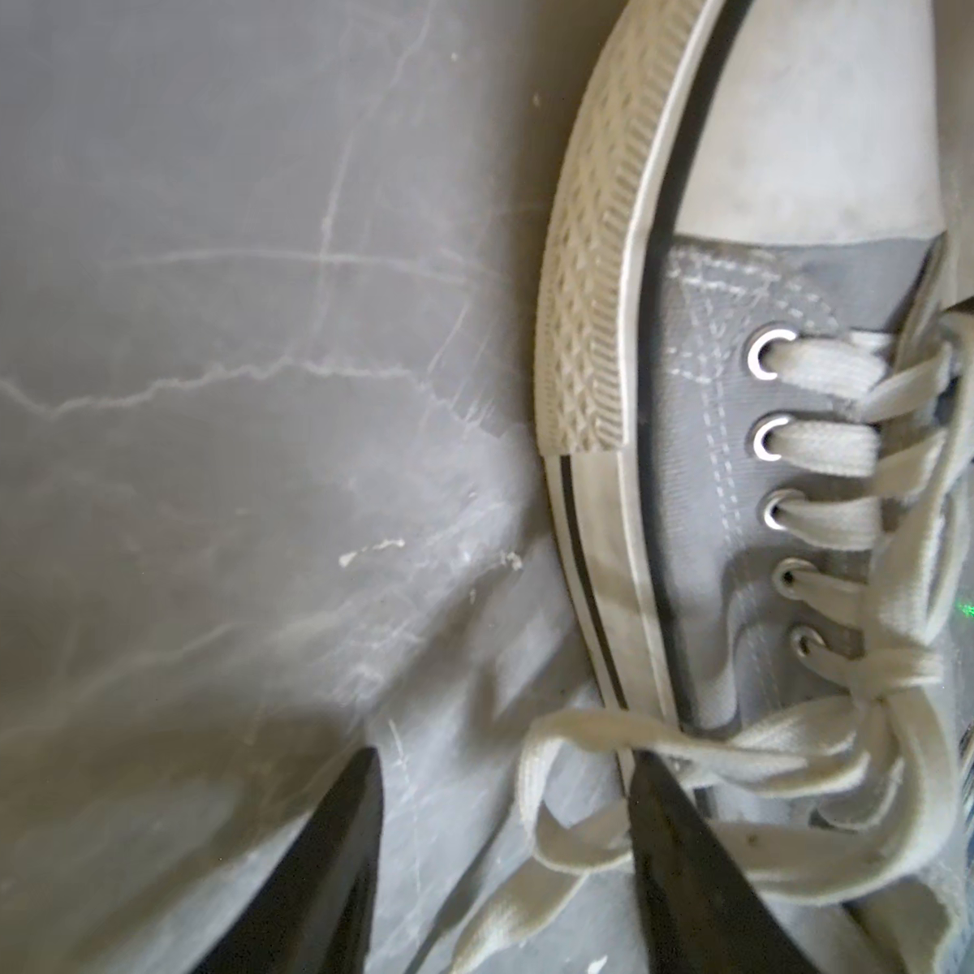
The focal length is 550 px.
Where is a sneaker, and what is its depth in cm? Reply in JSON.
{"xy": [751, 353], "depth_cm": 9.3}
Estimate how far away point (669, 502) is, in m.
0.097
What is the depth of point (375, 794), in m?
0.089
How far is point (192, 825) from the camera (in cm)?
8.5
